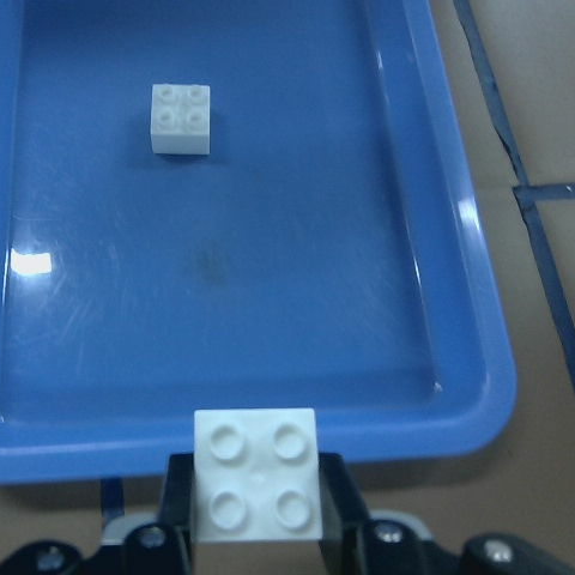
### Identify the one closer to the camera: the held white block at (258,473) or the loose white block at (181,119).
The held white block.

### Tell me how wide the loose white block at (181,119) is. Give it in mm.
31 mm.

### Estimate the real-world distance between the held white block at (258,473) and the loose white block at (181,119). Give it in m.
0.214 m.

